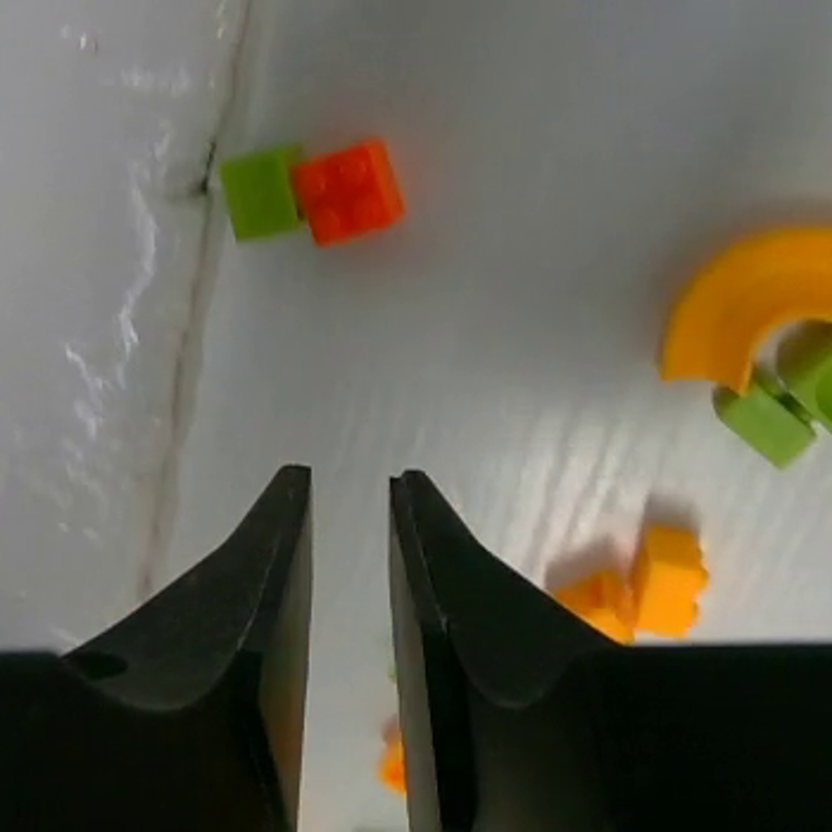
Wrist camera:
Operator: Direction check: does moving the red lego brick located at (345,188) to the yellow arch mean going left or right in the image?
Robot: right
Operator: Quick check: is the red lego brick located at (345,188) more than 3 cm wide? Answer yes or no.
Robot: no
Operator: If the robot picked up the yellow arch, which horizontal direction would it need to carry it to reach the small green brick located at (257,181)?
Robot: left
